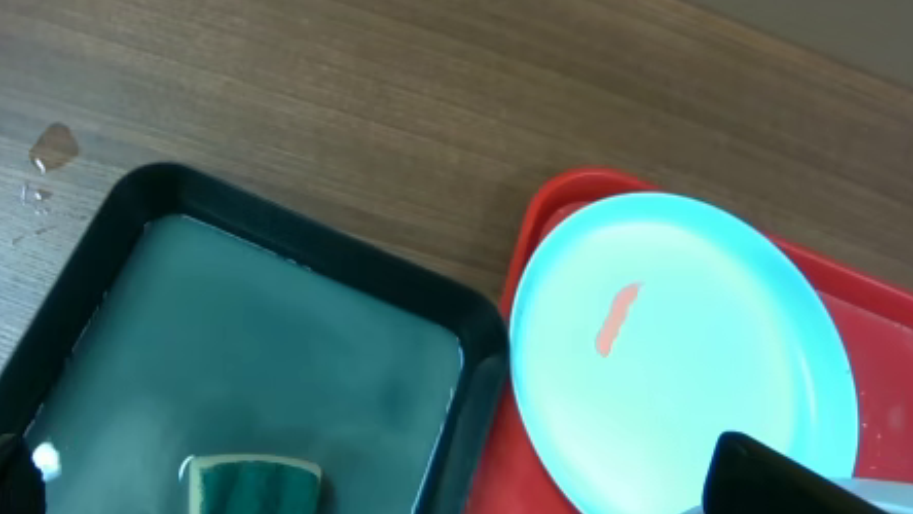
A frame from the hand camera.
If the green sponge were pushed farther away from the gripper in the camera view, which side of the gripper would it end up on, right or left?

Left

If this photo were mirrored horizontally, on which side of the green sponge would the gripper appear, right or left?

Left

If a hand at the photo's centre retreats from the smeared plate at pixel [677, 348], does it go right or left?

Left

